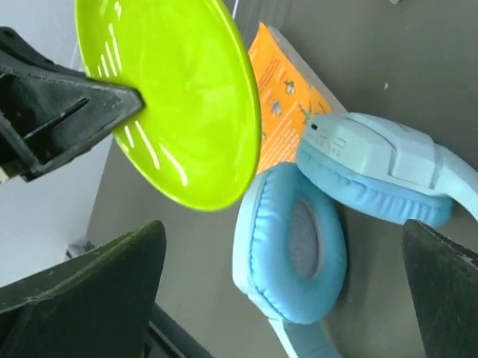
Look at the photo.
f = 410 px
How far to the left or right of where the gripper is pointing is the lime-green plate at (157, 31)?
7.4 centimetres left
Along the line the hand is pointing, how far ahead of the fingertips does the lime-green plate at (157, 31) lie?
13.2 centimetres
